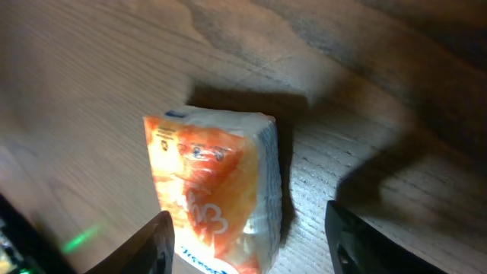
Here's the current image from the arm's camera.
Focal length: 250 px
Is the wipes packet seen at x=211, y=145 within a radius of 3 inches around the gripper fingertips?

Yes

